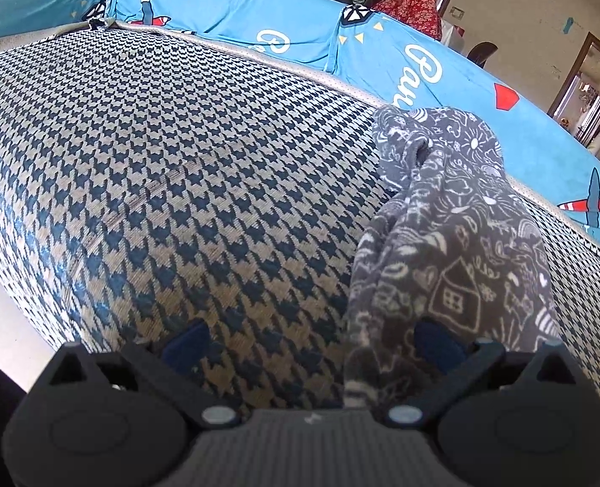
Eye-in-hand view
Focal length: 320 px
Between point 309,64 and point 144,334, the lens is nearest to point 144,334.
The blue cover located at 439,66 has a depth from the camera of 47.9 cm.
Measured in 3D, the distance from the grey garment located at 452,252 to the blue cover located at 439,66 is 47.7 cm.
